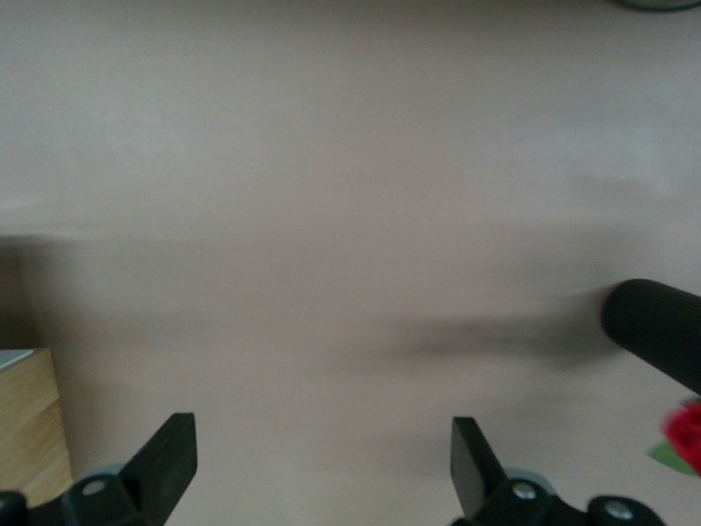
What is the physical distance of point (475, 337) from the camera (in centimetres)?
58.3

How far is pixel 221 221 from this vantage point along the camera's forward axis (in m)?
0.56

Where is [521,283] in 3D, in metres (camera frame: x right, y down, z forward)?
(0.225, 0.027, 0.568)

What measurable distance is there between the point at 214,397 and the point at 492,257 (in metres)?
0.42

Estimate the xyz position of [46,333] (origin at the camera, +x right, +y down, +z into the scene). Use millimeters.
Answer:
(-414, 97, 593)

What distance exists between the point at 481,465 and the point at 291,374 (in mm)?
504

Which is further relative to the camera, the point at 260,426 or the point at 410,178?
the point at 260,426

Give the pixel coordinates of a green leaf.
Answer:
(673, 457)

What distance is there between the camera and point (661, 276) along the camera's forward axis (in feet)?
1.85

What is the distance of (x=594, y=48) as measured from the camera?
51.6cm

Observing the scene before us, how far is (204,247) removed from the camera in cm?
56.7

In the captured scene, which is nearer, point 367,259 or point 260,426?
point 367,259

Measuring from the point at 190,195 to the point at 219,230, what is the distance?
0.186 feet

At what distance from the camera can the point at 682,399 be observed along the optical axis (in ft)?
1.95

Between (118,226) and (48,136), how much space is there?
0.14 metres

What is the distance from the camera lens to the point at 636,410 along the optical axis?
23.53 inches

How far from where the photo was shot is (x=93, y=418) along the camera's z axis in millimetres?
614

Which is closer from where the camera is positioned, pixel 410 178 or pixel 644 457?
pixel 410 178
